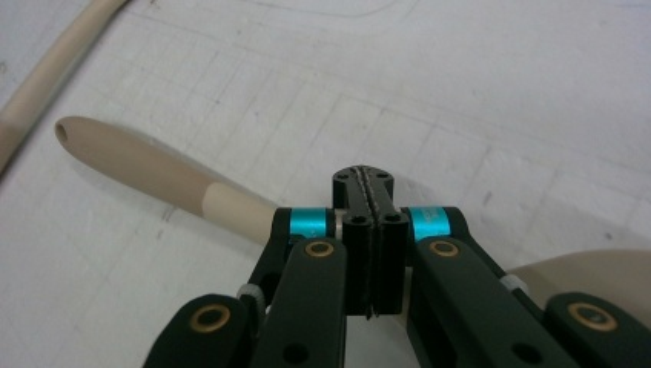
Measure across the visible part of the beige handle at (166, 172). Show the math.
Actual size ≈ 1.8 cm
Edge pixels: (155, 195), (174, 157)
Size in the image = √((174 − 155)² + (195 − 157)²) = 42 px
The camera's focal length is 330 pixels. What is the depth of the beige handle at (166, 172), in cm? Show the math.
Distance from the camera = focal length × actual size ÷ size in the image = 330 × 1.8 ÷ 42 = 14.1 cm
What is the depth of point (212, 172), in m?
0.143
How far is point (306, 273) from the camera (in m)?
0.063
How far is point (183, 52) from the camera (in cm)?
17.6
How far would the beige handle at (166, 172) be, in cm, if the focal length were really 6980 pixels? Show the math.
Distance from the camera = focal length × actual size ÷ size in the image = 6980 × 1.8 ÷ 42 = 299.1 cm
